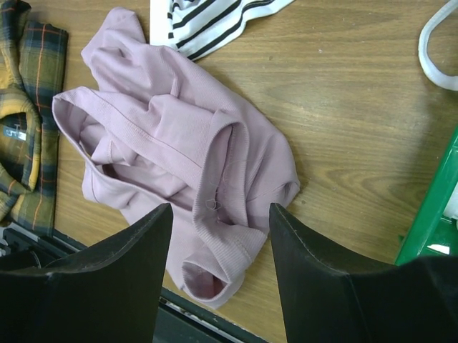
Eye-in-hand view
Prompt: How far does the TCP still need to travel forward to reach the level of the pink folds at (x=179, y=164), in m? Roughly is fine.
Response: I'd say 0.11m.

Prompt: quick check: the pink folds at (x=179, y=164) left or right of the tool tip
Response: Looks like left.

